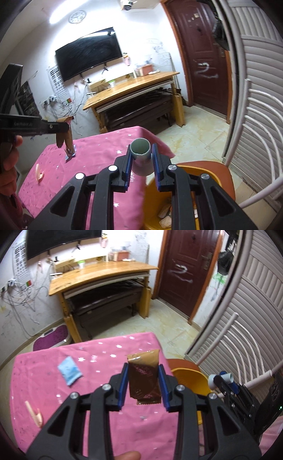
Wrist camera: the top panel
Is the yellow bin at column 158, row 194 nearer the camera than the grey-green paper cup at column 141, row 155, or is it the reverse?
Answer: That's the grey-green paper cup.
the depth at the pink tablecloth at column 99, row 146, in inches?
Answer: Somewhere near 12.7 inches.
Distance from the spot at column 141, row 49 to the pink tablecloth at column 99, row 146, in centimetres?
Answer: approx 173.5 centimetres
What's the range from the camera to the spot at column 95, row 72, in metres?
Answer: The depth is 1.404 metres.
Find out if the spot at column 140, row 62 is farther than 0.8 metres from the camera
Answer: Yes.
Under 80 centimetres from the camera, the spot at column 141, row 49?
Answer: No.
